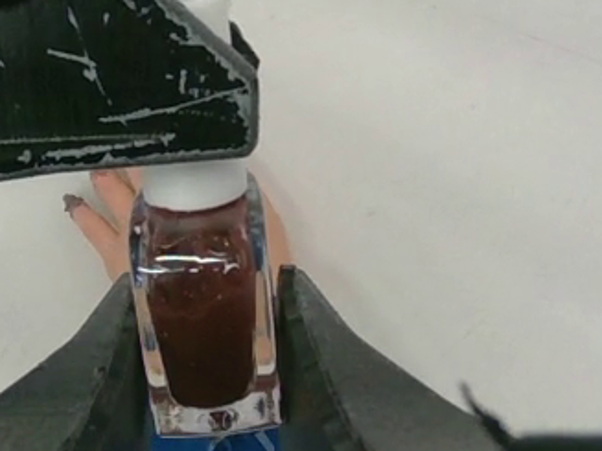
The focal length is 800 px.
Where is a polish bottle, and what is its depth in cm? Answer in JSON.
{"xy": [199, 231], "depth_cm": 11.5}
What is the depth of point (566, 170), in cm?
38.9
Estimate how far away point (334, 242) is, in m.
0.398
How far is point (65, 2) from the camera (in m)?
0.097
